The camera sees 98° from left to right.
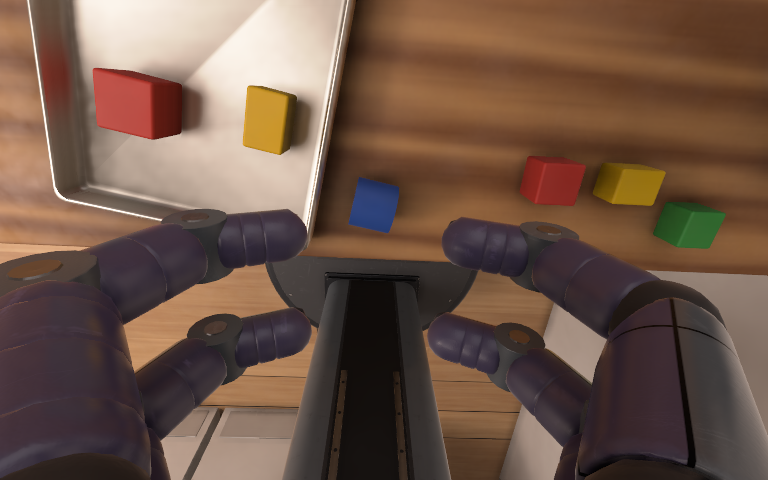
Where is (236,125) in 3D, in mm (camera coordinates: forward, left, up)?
(238, 105, 81)

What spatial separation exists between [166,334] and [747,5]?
161.7cm

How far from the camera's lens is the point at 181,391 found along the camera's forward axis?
0.10 metres

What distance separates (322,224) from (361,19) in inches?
5.78

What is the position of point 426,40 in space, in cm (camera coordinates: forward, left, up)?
(22.3, -2.8, 13.3)

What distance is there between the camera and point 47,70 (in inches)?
8.18

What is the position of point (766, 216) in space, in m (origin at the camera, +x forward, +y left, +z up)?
(0.280, -0.319, 0.020)

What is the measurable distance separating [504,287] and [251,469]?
1154mm

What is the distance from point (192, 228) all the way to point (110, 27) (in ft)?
0.68

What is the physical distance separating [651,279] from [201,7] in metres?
0.27

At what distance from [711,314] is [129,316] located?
0.14m

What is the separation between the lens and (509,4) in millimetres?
215

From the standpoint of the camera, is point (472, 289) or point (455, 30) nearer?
point (455, 30)

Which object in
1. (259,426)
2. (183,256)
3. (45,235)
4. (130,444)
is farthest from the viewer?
(259,426)

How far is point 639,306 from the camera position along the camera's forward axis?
0.08 metres

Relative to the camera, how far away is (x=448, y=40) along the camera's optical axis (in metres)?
0.22

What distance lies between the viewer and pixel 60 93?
0.22 meters

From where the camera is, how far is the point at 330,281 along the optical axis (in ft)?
2.94

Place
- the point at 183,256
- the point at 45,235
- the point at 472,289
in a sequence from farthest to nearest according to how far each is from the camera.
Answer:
the point at 472,289
the point at 45,235
the point at 183,256

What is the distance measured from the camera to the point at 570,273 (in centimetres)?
9.7

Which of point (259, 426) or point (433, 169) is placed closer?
point (433, 169)

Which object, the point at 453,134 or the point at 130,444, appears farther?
the point at 453,134

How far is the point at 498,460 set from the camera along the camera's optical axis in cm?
165.3
